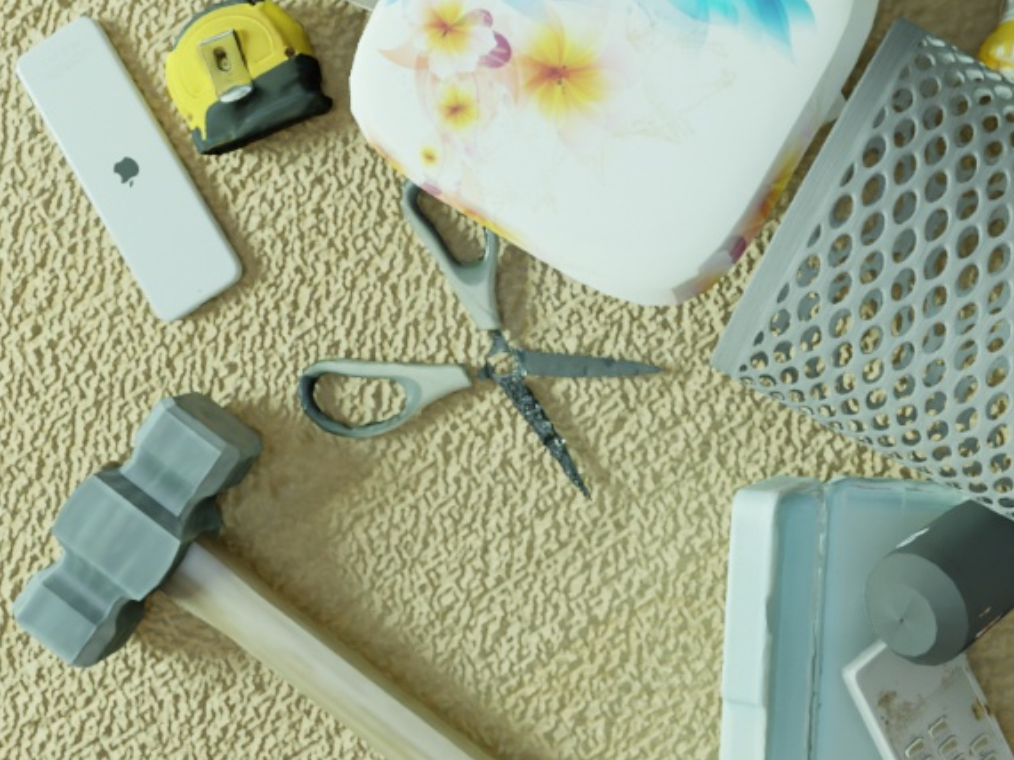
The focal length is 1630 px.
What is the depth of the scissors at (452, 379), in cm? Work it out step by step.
Edges: (403, 214), (661, 370)
True size across the view ≈ 13.4 cm
Size in the image = √((661 - 403)² + (370 - 214)²) = 301 px
Depth = focal length × true size / size in the image = 1630 × 13.4 / 301 = 72.6 cm
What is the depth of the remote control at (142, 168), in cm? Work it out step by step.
Edges: (52, 36), (207, 302)
True size across the view ≈ 14.3 cm
Size in the image = √((207 - 52)² + (302 - 36)²) = 308 px
Depth = focal length × true size / size in the image = 1630 × 14.3 / 308 = 75.7 cm
